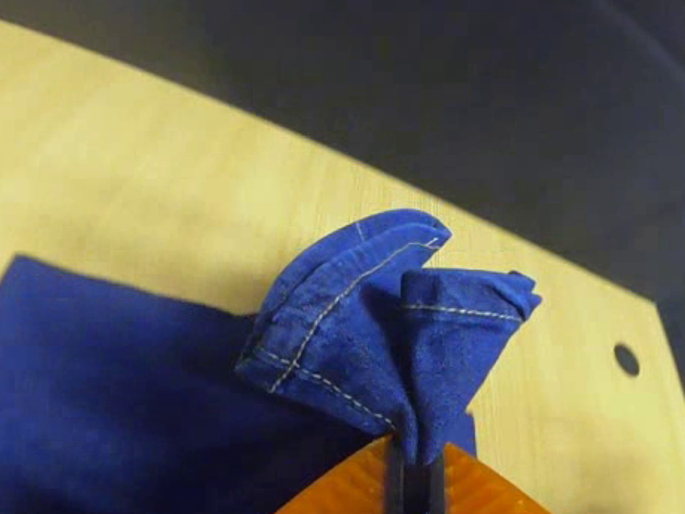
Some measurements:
| depth difference (the spot at pixel [520, 137] farther than the jeans seen at [109, 434]) | 21.0cm |
| nearest to cam (the spot at pixel [60, 207]|the spot at pixel [154, 495]) | The spot at pixel [154, 495] |
| the spot at pixel [468, 151] range from camera | 47.2cm |
| range to the spot at pixel [626, 432] | 42.8cm |
| distance camera to the spot at pixel [283, 347] | 16.9cm |
| point-to-point distance the spot at pixel [352, 122]–the jeans seen at [109, 434] | 38.1cm |
| the spot at pixel [352, 122] observed depth | 46.4cm |
